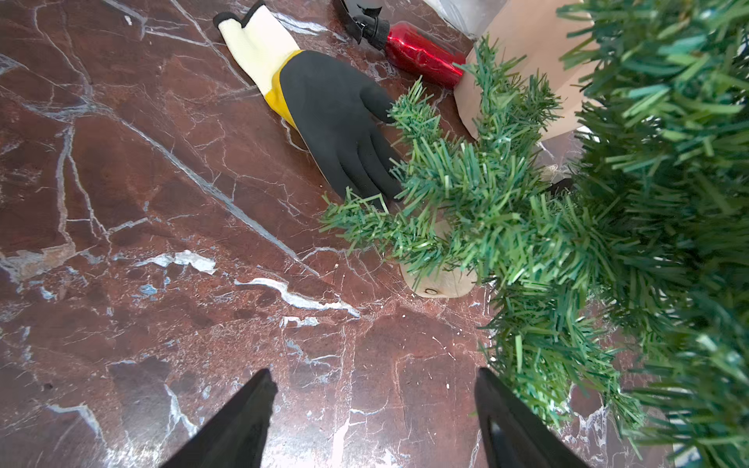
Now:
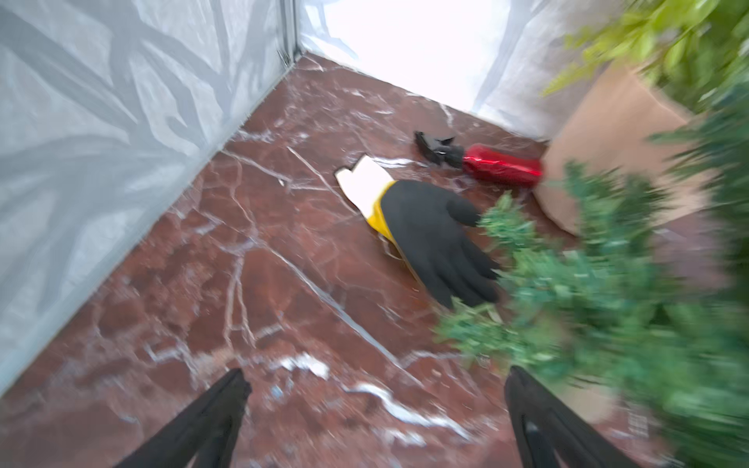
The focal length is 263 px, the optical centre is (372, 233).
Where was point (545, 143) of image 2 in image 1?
[474, 41]
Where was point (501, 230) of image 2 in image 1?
[409, 122]
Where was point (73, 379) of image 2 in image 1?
out of view
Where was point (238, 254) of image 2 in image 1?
[62, 119]
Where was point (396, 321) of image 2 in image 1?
[297, 217]
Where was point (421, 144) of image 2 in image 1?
[339, 7]
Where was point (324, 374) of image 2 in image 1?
[210, 270]
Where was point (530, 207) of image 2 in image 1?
[448, 111]
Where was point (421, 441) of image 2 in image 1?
[315, 322]
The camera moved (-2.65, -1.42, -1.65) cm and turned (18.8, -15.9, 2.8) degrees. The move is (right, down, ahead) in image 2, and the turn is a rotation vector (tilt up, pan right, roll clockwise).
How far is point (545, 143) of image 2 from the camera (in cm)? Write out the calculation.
Match in image 1: (474, 41)
Lens distortion: small, but non-square pixels can throw off triangulation
Estimated depth ≈ 50.5 cm
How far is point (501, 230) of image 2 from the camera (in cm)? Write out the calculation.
Match in image 1: (409, 122)
Lens distortion: small, but non-square pixels can throw off triangulation
Estimated depth ≈ 23.3 cm
